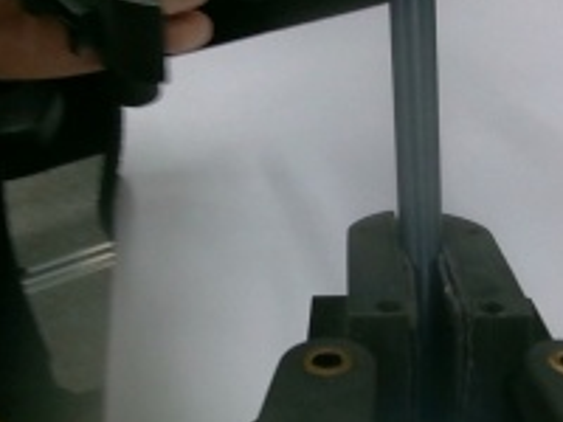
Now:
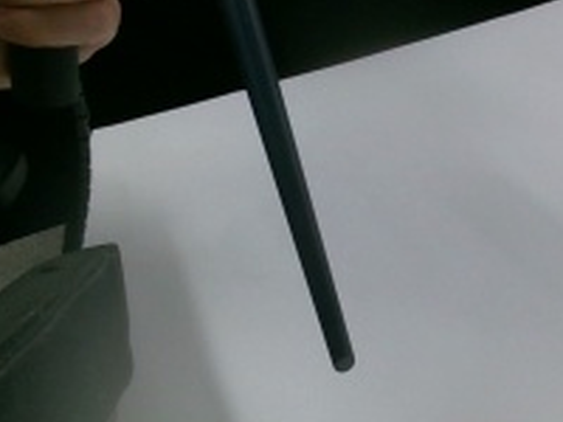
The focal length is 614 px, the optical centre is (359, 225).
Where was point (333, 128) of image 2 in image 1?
[366, 71]
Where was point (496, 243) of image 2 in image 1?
[523, 197]
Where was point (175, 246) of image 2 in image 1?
[207, 185]
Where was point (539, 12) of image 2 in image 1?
out of view
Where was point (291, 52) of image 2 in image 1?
out of view
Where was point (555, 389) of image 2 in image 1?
out of view
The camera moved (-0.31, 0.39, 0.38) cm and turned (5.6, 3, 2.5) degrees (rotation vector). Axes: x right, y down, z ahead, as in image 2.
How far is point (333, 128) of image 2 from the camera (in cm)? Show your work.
Same point in image 1: (366, 71)
Lens distortion: small
Corrected for the turn = (366, 71) rotated by (-5.6, -3, -2.5) degrees = (329, 134)
Shift in y = 134 - 128 = 6 px, too small to triangulate
Depth ≈ 46.4 cm
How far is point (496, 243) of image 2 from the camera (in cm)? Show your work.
Same point in image 1: (523, 197)
Lens distortion: small
Corrected for the turn = (523, 197) rotated by (-5.6, -3, -2.5) degrees = (489, 251)
Shift in y = 251 - 243 = 8 px, too small to triangulate
Depth ≈ 32.0 cm
